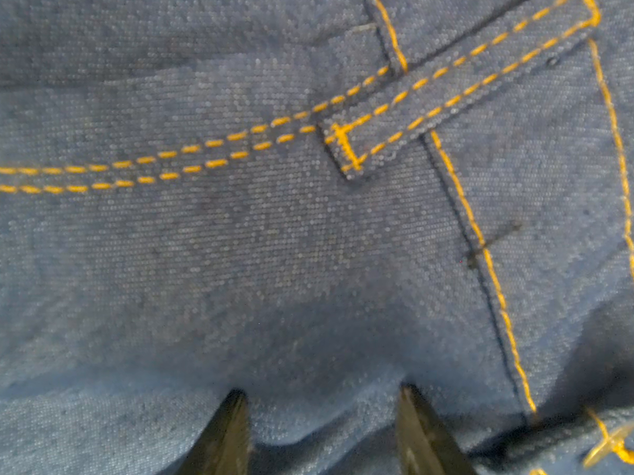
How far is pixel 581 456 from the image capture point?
0.114 metres

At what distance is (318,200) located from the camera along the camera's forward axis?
3.27 inches

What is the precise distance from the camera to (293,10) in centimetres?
7.0

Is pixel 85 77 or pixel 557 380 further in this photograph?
pixel 557 380

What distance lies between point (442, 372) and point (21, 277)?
0.340ft

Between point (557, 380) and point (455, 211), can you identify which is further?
point (557, 380)

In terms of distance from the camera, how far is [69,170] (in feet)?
0.248

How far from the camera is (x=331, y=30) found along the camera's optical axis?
72mm

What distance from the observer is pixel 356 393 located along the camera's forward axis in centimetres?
9.8

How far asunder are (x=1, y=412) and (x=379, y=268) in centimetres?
9.8

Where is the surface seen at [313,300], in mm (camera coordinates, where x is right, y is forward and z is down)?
(-1, 88, 14)

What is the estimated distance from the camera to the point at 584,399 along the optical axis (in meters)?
0.110

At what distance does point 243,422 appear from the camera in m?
0.091

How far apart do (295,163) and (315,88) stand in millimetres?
16

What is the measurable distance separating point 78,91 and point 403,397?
0.100m

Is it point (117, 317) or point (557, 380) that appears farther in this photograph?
point (557, 380)

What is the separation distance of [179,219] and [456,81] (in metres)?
0.069

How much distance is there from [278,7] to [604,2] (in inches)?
2.90

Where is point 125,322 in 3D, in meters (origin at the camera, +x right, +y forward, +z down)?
(-0.043, 0.084, 0.018)

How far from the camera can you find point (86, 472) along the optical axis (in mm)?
98

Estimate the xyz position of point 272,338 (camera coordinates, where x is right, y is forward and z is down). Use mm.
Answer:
(-11, 90, 23)
